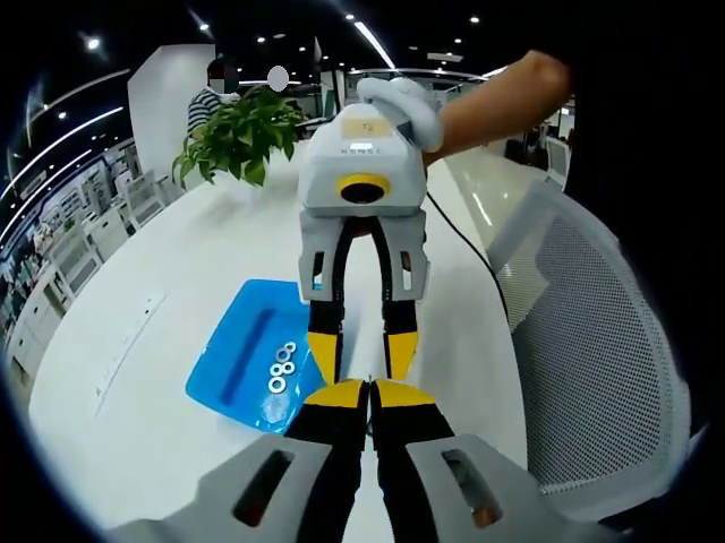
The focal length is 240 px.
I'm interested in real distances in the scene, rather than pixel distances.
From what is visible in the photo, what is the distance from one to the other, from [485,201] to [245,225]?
2592 millimetres

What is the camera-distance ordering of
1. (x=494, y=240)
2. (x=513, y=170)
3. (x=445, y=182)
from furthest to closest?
(x=513, y=170) > (x=445, y=182) > (x=494, y=240)

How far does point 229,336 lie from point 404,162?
0.25m

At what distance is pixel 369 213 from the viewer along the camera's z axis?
15.2 centimetres

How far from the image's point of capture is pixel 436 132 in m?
0.11

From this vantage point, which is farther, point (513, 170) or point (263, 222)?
point (513, 170)

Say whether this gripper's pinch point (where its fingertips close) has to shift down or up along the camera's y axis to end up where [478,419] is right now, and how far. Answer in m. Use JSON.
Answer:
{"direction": "down", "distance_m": 0.085}

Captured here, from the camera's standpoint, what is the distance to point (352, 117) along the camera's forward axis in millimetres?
103

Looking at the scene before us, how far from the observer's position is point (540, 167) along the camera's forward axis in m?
3.51

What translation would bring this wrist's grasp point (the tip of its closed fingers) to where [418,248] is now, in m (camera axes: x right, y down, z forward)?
(0.032, -0.075, 0.047)

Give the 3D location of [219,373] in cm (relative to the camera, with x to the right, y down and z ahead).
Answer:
(-16.2, 11.1, 20.8)

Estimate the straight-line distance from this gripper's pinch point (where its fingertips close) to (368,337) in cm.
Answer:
15.7

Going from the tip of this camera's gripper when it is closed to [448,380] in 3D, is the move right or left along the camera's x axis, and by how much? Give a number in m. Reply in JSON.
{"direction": "right", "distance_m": 0.081}

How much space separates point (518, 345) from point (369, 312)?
0.22 metres

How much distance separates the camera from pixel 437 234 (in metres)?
0.43

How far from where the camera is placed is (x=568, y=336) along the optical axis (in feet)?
0.65

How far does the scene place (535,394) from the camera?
0.673 ft

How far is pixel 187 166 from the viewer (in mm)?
432

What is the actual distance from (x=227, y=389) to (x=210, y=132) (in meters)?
0.61

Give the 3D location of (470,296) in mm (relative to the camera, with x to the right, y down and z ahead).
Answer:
(144, 34, 311)

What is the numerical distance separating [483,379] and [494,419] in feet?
0.16

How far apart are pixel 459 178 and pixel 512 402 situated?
335.0 cm

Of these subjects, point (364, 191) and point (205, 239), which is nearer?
point (364, 191)

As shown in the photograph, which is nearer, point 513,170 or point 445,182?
point 445,182

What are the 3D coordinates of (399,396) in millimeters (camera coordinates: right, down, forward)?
(13, 52, 90)

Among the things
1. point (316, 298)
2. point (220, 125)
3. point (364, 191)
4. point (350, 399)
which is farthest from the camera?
point (220, 125)

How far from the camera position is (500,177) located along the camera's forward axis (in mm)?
3132
